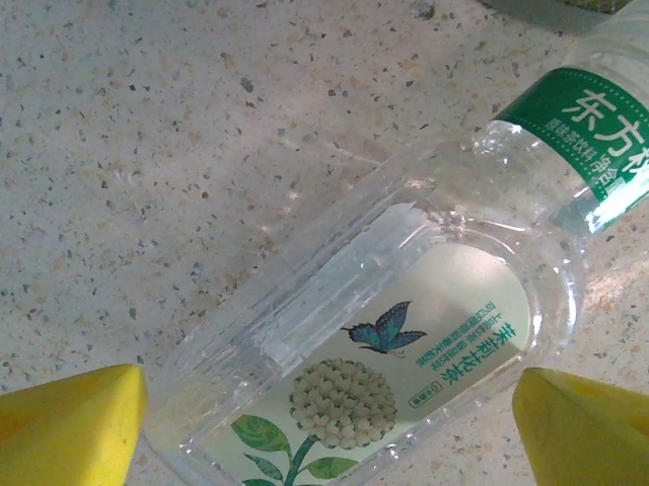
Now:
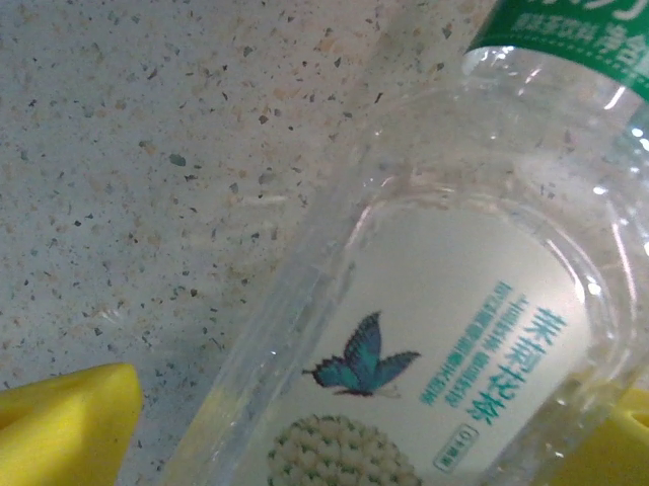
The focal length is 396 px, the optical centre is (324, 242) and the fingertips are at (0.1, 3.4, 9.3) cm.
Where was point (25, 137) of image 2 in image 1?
out of view
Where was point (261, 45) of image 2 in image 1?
[360, 35]
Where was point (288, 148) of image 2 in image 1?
[338, 125]
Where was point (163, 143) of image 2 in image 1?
[242, 64]
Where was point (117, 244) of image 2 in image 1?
[159, 123]
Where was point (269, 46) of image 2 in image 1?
[366, 39]
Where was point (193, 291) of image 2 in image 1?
[205, 193]
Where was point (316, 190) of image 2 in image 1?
[343, 169]
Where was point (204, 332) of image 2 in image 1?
[197, 230]
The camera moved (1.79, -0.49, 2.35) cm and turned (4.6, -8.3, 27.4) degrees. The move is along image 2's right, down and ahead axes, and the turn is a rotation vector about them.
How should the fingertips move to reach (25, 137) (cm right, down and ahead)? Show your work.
Match in image 1: out of view, so can't triangulate
Depth by eye ≈ 12.7 cm
Right of the camera = (x − centre x) × depth ÷ focal length = (25 − 324) × 12.7 ÷ 396 = -9.6 cm
Down from the camera = (y − centre y) × depth ÷ focal length = (137 − 242) × 12.7 ÷ 396 = -3.4 cm
From the fingertips = (right, down, depth) − fingertips = (-9.6, -3.4, 12.7) − (0.1, 3.4, 9.3) = (-9.7, -6.8, 3.4) cm
Would the fingertips close on that exact spot? no
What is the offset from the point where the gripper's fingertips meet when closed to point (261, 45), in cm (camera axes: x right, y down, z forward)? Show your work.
Match in image 1: (360, 35)
Lens distortion: small
With the camera's turn undone = (360, 35) rotated by (-4.6, 8.3, -27.4) degrees = (324, 65)
Disparity in x = 324 − 261 = 63 px
Pixels from centre = 324 − 324 = 0 px
Depth = (focal length × move right − pixels from centre × move ahead) ÷ disparity = (396 × 1.79 − 0 × 2.35) ÷ 63 = (708.84 − 0) ÷ 63 = 708.84 ÷ 63 = 11.3 cm
Right of the camera = (x − centre x) × depth ÷ focal length = (261 − 324) × 11.3 ÷ 396 = -1.8 cm
Down from the camera = (y − centre y) × depth ÷ focal length = (45 − 242) × 11.3 ÷ 396 = -5.6 cm
From the fingertips = (right, down, depth) − fingertips = (-1.8, -5.6, 11.3) − (0.1, 3.4, 9.3) = (-1.9, -9.0, 2.0) cm
Would the fingertips close on that exact spot? no
